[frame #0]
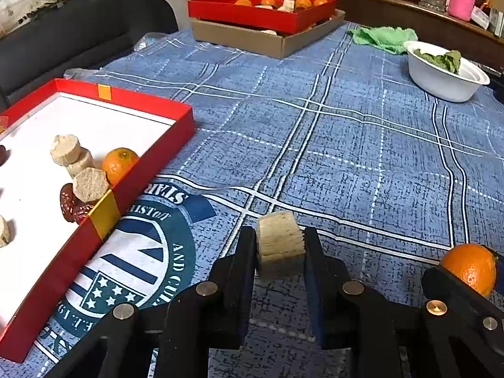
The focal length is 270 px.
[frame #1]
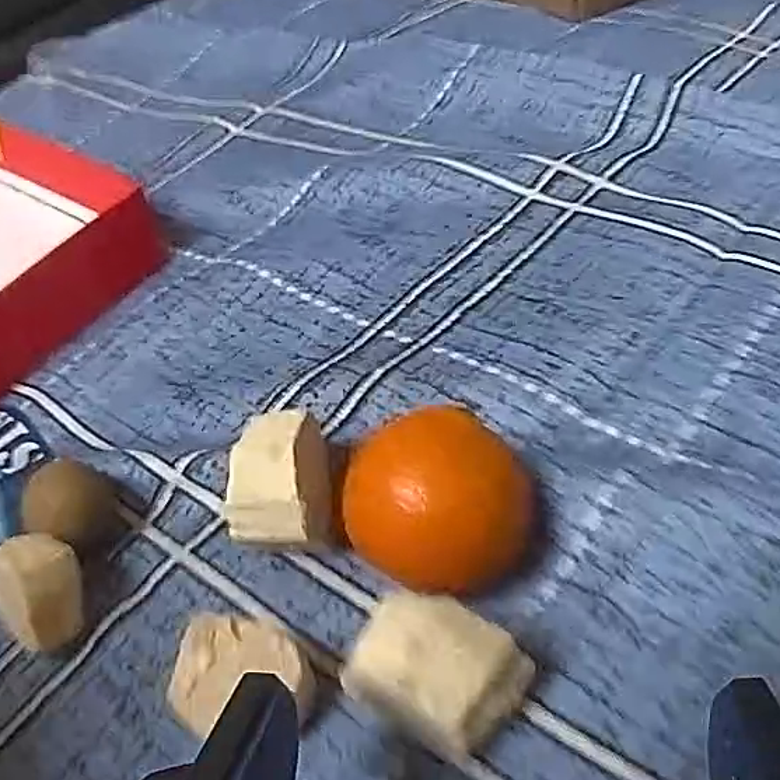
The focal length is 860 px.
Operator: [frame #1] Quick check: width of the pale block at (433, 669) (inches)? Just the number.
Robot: 1.1
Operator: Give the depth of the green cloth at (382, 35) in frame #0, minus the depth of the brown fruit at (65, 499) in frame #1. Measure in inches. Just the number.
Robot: 12.4
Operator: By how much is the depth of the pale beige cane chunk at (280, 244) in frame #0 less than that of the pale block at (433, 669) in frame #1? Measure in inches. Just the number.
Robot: 1.2
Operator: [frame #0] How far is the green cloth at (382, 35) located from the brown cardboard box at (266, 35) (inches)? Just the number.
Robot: 10.3
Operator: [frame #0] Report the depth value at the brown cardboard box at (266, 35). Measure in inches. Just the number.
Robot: 15.4
